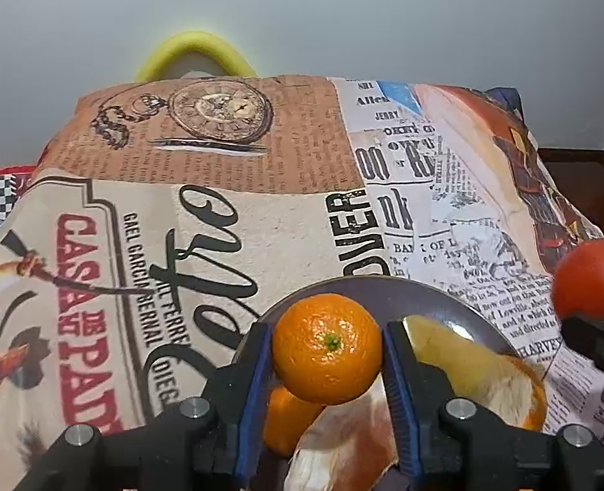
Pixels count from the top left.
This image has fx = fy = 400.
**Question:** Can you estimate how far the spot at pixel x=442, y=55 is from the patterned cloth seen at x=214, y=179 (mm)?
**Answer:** My estimate is 1186 mm.

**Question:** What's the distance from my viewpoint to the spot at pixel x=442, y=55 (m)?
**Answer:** Approximately 1.219 m.

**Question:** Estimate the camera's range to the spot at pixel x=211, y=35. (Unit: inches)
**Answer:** 40.7 in, roughly.

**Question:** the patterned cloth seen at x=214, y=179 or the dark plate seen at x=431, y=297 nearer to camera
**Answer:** The dark plate, it seems.

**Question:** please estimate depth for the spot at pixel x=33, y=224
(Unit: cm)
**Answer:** 27.9 cm from the camera.

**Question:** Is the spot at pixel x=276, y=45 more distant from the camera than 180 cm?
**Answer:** no

